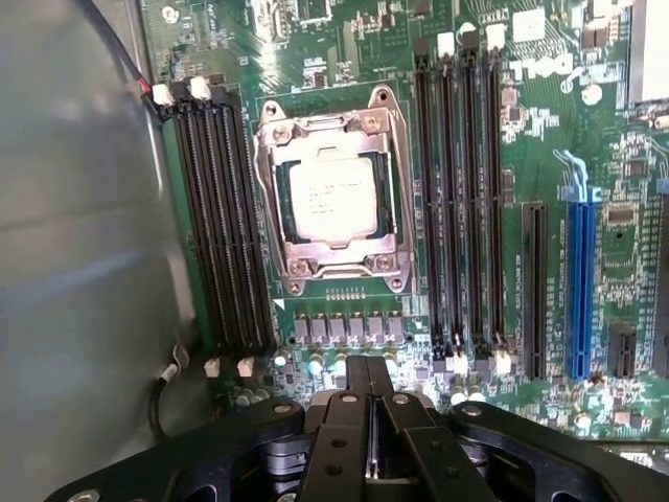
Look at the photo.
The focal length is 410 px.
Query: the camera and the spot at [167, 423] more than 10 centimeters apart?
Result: Yes
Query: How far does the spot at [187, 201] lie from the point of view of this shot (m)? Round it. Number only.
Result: 0.22
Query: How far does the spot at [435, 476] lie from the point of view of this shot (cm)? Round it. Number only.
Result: 7
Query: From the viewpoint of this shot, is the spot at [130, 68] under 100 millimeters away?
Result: No
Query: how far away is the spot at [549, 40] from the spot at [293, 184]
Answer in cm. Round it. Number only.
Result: 13
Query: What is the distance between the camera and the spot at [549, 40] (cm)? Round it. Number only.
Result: 18
